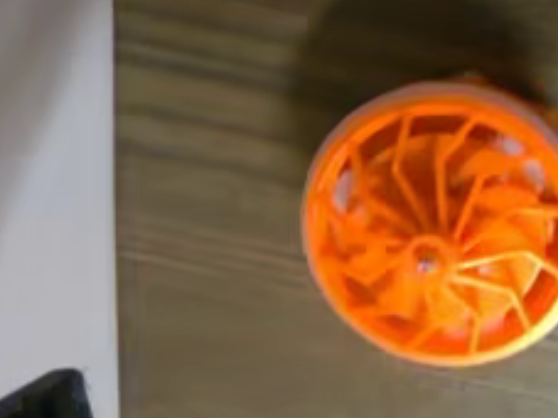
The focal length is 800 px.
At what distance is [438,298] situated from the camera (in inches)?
5.52

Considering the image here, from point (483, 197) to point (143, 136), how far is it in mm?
81

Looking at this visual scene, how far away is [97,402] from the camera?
0.197 meters

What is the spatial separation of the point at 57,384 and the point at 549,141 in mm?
80

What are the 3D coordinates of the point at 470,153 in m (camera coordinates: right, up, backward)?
(0.033, 0.009, -0.133)

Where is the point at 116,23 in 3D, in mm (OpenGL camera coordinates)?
(-33, 40, -177)

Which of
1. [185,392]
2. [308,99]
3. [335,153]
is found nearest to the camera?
[335,153]

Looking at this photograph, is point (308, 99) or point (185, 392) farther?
point (185, 392)

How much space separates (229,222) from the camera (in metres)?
0.181

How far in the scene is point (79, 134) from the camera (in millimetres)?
173

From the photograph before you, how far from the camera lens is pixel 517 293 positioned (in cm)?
13.6

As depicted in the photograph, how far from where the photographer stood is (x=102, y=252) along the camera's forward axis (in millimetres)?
189

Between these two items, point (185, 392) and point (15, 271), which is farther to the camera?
point (185, 392)

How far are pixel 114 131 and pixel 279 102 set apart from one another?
3.9cm

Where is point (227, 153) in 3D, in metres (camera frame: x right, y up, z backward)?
(-0.010, 0.012, -0.176)

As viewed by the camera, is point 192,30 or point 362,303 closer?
point 362,303

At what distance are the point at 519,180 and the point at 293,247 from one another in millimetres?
60

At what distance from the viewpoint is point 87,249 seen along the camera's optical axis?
0.182 meters

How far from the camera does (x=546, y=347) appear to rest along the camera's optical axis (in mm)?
163

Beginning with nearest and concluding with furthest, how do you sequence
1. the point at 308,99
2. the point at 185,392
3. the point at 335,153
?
the point at 335,153 < the point at 308,99 < the point at 185,392

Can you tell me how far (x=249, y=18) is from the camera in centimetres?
16.6

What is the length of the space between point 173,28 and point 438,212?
0.072m

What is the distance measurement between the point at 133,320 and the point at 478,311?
89 millimetres
